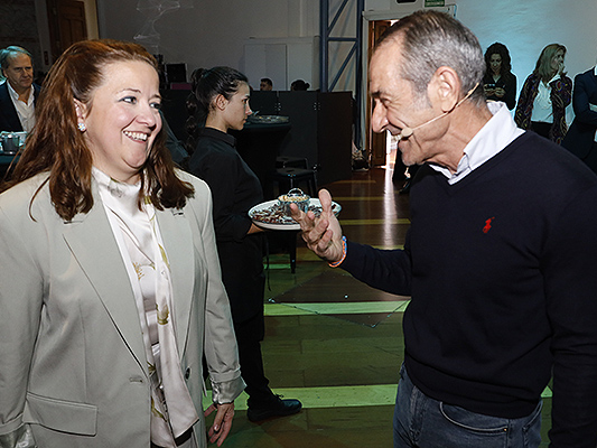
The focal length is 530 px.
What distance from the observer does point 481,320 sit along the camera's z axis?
1.13 m

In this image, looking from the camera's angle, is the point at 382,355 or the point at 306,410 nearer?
the point at 306,410

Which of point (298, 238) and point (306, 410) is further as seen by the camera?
point (298, 238)

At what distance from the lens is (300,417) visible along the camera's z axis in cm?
257

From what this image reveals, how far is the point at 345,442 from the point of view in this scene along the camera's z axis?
238 cm

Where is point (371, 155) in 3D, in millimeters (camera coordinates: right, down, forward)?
(1290, -1219, 9387)

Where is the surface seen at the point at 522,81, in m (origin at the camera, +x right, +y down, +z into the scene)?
(3.62, -2.31, 8.56)

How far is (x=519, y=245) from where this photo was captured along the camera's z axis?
3.39 feet

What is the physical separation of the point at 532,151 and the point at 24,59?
13.6 ft

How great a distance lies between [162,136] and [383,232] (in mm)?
4146

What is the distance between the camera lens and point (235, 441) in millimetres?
2386

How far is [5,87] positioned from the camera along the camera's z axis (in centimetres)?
415

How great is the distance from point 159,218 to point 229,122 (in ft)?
3.71

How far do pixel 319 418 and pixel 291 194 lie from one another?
111 centimetres

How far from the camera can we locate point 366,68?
382 inches

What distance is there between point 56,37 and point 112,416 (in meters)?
10.6

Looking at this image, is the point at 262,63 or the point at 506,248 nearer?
the point at 506,248

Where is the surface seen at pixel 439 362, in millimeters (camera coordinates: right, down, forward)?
(318, 311, 1192)

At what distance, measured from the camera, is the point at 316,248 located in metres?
1.39

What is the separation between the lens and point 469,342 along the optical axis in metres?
1.15

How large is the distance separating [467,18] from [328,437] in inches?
314

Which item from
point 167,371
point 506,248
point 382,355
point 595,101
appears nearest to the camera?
point 506,248

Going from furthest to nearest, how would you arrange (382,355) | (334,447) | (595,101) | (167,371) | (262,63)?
(262,63), (595,101), (382,355), (334,447), (167,371)
